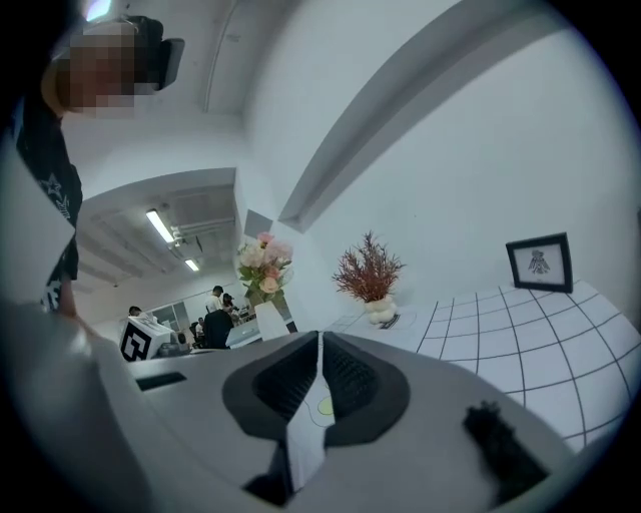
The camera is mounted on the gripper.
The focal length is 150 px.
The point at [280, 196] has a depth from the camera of 94cm.
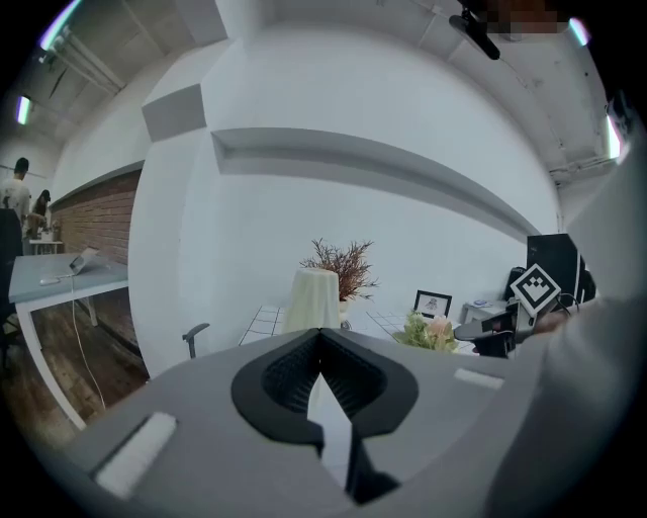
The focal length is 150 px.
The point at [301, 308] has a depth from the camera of 15cm.
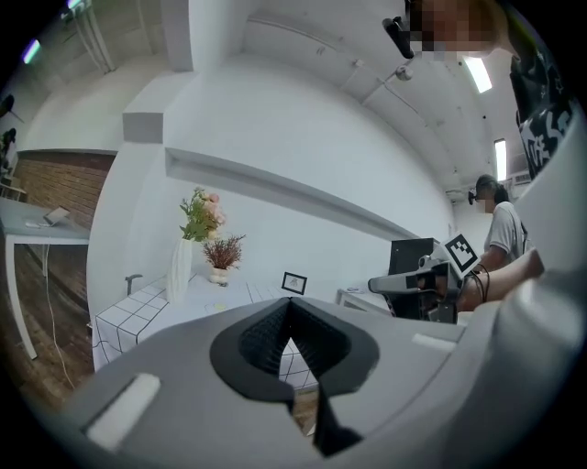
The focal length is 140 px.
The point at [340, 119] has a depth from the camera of 116cm.
